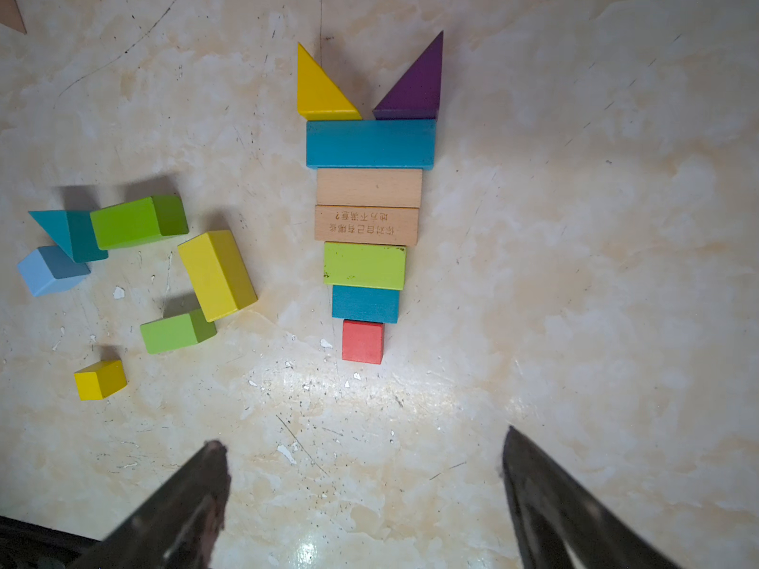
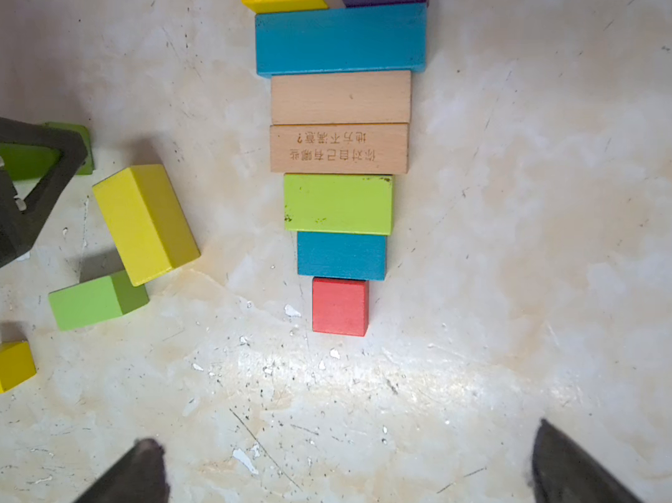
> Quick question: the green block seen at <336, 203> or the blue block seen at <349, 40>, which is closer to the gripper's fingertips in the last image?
The green block.
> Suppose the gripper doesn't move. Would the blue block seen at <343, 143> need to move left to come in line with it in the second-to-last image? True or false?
False.
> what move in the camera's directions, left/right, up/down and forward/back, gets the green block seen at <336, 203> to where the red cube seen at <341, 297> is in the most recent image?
0.2 cm right, then 4.8 cm down, then 0.6 cm forward.
